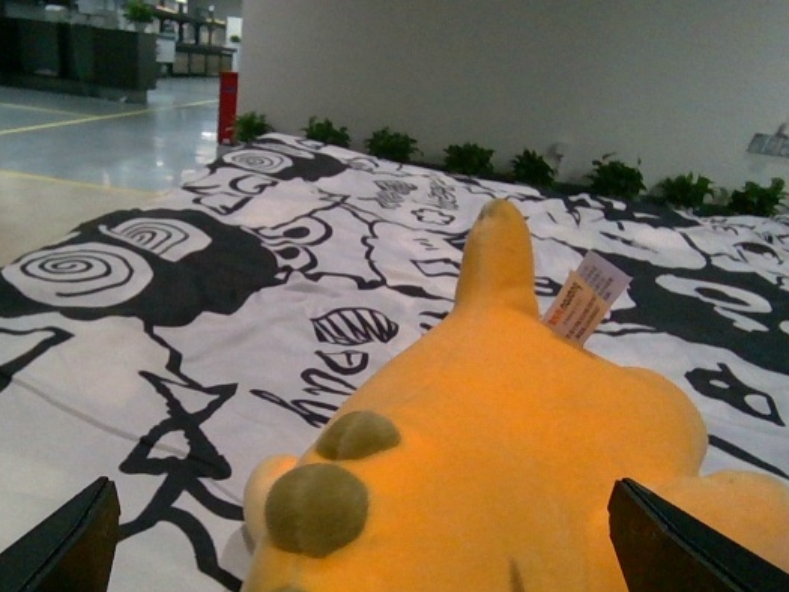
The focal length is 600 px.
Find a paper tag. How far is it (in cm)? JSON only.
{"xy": [583, 295], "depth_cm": 24.3}
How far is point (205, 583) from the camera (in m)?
0.240
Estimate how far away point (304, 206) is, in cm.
82.5
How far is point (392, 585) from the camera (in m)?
0.117
